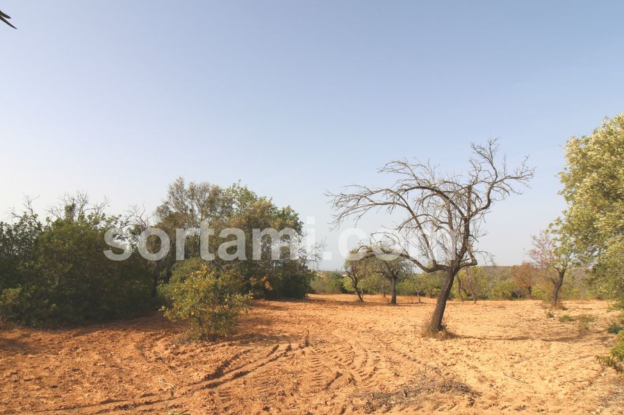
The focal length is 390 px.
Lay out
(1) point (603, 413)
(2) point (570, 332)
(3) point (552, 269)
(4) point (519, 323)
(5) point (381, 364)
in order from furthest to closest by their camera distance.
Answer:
(3) point (552, 269)
(4) point (519, 323)
(2) point (570, 332)
(5) point (381, 364)
(1) point (603, 413)

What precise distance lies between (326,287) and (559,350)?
1052 inches

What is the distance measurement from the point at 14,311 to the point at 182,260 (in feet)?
26.6

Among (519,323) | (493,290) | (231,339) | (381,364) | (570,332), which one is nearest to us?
(381,364)

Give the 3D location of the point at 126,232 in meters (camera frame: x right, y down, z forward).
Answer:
(-6.51, 0.88, 12.93)

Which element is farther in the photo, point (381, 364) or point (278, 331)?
point (278, 331)

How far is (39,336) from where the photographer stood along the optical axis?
7995mm

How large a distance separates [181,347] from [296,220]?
58.6 ft

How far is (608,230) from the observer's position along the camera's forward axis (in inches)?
297

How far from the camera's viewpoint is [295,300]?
21.5 metres

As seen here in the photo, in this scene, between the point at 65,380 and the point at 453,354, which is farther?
the point at 453,354

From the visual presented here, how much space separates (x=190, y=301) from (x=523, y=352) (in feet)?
24.6

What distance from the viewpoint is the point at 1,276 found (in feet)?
30.2

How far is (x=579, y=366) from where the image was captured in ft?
24.4

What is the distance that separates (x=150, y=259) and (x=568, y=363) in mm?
13572

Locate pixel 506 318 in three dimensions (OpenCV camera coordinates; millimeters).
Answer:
(7310, 4272, 15021)

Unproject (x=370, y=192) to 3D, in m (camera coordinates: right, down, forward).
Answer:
(1.48, -0.35, 10.37)

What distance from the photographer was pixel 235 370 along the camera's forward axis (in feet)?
21.4

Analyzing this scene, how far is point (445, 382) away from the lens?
6.24m

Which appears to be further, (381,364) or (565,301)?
(565,301)

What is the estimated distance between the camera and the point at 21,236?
10364 mm

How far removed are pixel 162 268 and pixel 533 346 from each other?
44.6 ft

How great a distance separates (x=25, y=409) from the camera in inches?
168
